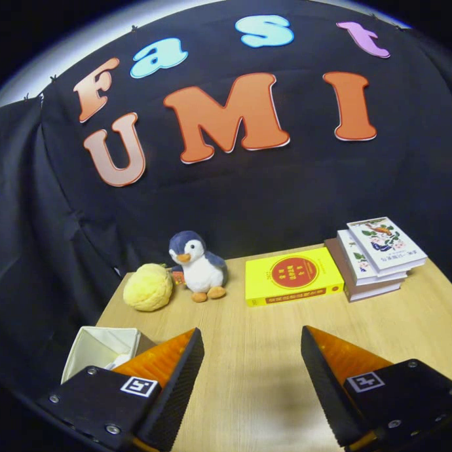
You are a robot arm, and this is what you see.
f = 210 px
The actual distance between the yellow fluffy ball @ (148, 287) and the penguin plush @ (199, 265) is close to 17 centimetres.
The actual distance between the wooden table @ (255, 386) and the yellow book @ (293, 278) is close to 33 centimetres.
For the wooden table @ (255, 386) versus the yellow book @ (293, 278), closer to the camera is the wooden table.
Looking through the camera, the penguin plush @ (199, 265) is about 58 centimetres away.
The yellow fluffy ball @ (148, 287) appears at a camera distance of 56 centimetres.
